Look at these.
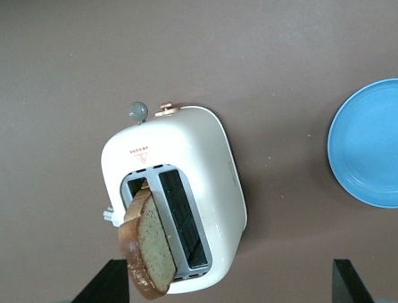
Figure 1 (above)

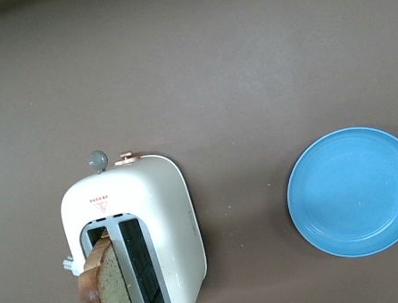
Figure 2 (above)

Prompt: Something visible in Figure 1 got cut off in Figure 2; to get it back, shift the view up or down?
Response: Down.

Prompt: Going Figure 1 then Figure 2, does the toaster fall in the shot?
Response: Yes.

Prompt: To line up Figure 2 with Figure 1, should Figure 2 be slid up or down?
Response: Up.

